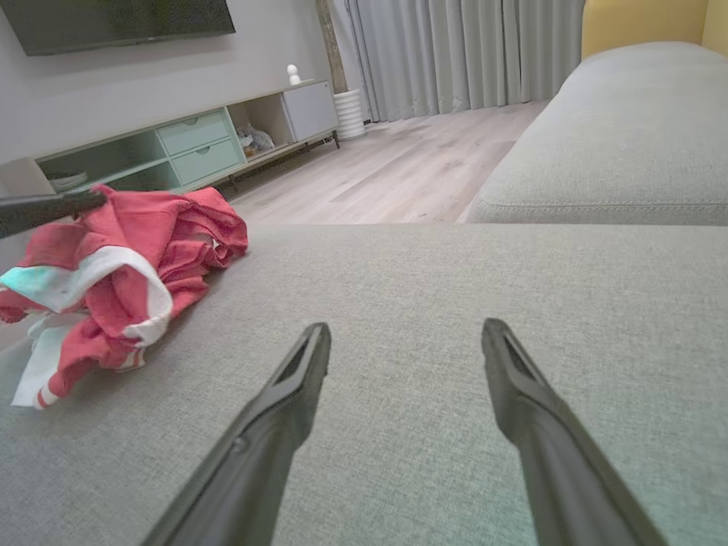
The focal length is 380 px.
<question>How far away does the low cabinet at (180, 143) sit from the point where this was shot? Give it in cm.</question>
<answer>204.7 cm</answer>
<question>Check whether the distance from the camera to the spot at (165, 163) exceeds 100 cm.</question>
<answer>Yes</answer>
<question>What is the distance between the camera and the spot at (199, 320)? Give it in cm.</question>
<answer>30.0 cm</answer>
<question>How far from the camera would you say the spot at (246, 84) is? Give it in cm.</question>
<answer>278.3 cm</answer>
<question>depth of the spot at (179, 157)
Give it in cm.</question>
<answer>205.0 cm</answer>
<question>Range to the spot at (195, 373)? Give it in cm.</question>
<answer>24.0 cm</answer>
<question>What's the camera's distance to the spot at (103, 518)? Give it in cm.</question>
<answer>16.9 cm</answer>
